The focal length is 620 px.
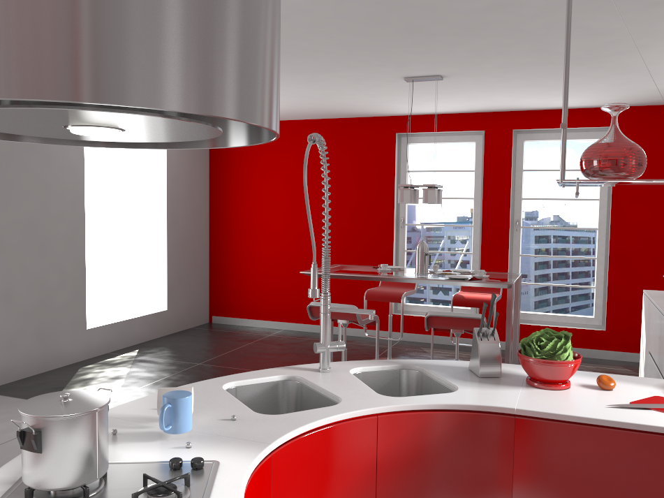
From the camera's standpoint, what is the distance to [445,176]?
7.07m

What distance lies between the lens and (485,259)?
6.84m

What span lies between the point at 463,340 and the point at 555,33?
3968mm

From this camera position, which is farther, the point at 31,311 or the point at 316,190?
the point at 316,190

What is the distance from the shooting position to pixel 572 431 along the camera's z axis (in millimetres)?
1961

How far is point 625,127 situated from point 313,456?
565 cm

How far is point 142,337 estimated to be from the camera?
692cm

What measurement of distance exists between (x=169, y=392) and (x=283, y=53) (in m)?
3.14

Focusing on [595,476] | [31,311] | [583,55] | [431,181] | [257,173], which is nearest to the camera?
[595,476]

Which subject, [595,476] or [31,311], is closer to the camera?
[595,476]

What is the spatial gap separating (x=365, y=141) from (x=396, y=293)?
2195 mm

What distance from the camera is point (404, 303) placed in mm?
7328

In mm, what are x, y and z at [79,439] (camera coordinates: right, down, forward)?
(-537, 406, 1321)

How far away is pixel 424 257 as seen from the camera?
5.07 m

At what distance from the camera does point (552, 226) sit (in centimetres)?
668

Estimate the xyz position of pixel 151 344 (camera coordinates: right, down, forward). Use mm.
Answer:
(-1985, 1054, 6831)

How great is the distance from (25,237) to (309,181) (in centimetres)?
330

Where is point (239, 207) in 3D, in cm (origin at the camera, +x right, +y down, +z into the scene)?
(-118, -54, 793)

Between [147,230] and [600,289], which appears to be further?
[147,230]

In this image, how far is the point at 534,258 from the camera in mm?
6766

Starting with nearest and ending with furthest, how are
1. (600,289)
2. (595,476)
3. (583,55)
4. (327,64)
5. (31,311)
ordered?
(595,476) < (583,55) < (327,64) < (31,311) < (600,289)

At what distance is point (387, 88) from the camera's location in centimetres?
552

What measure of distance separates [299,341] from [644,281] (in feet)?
12.2
